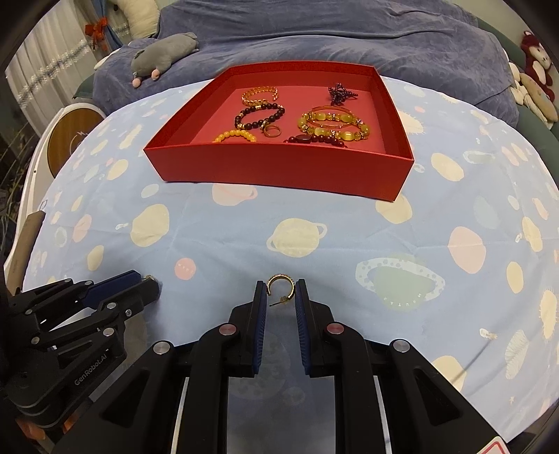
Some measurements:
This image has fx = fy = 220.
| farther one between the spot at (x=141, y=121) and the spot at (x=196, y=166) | spot at (x=141, y=121) |
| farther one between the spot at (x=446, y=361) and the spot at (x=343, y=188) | spot at (x=343, y=188) |
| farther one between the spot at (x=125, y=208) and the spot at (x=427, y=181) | spot at (x=125, y=208) |
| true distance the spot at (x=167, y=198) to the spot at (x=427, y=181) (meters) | 0.266 |
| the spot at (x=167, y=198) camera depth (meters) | 0.202 |
